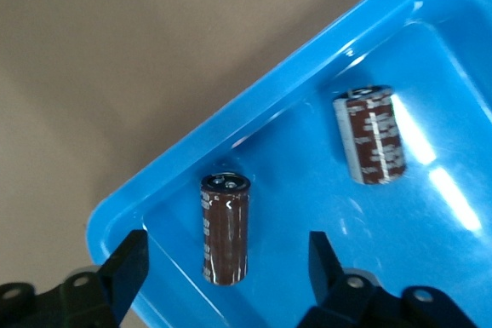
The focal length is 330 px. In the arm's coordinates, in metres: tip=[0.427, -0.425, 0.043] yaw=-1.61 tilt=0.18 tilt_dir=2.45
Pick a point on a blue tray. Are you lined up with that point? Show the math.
Blue tray: pixel (434, 35)
Going straight down, the gripper lands at: (234, 230)
Offset right in the image ≈ 0.105 m
Offset up in the image ≈ 0.104 m
Image right, in the arm's axes = (cos(yaw), sin(yaw)) = (cos(-1.61), sin(-1.61)) = (-0.039, -0.999)
Image up, in the arm's axes = (-sin(yaw), cos(yaw)) = (0.999, -0.039)
Move = offset right × image right + offset up × image up = 0.105 × (-0.039, -0.999) + 0.104 × (0.999, -0.039) = (0.100, -0.109) m
New position = tip + move = (0.427, -0.425) + (0.100, -0.109) = (0.527, -0.534) m
Distance to move = √(0.100² + (-0.109)²) = 0.148 m
Lined up (within 0.02 m)? 0.148 ≥ 0.02, so no
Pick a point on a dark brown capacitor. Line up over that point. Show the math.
Dark brown capacitor: pixel (224, 191)
Going straight down, the gripper lands at: (234, 230)
Offset right in the image ≈ -0.005 m
Offset up in the image ≈ 0.023 m
Image right, in the arm's axes = (cos(yaw), sin(yaw)) = (cos(-1.61), sin(-1.61)) = (-0.039, -0.999)
Image up, in the arm's axes = (-sin(yaw), cos(yaw)) = (0.999, -0.039)
Move = offset right × image right + offset up × image up = -0.005 × (-0.039, -0.999) + 0.023 × (0.999, -0.039) = (0.023, 0.004) m
New position = tip + move = (0.427, -0.425) + (0.023, 0.004) = (0.450, -0.421) m
Distance to move = √(0.023² + 0.004²) = 0.023 m
Lined up before the move (within 0.02 m)? 0.023 ≥ 0.02, so no
